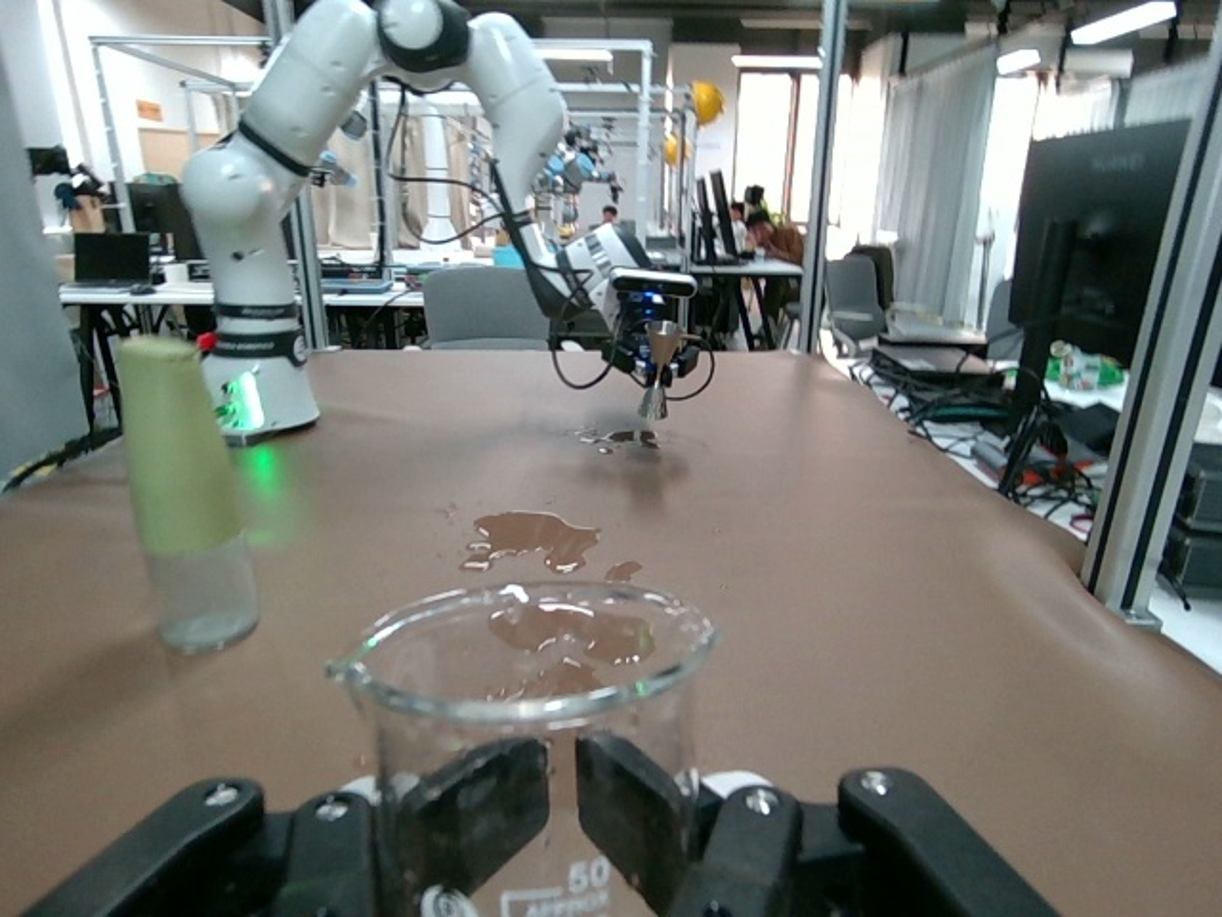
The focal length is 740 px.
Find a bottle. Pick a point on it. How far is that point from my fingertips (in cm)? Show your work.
Where the fingertips would meet: pixel (566, 730), depth ~ 16.4 cm
Bottle: pixel (184, 497), depth ~ 53.4 cm
Ahead = object depth - fingertip depth = 53.4 - 16.4 = 37.0 cm
Right of the fingertips ~ -30.3 cm
Down from the fingertips ~ -3.3 cm
Total distance = sqrt(ahead**2 + right**2 + down**2) = sqrt(37.0**2 + (-30.3)**2 + (-3.3)**2) = 47.9 cm
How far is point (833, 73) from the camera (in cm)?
153.8
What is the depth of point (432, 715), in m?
0.101
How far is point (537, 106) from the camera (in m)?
0.995
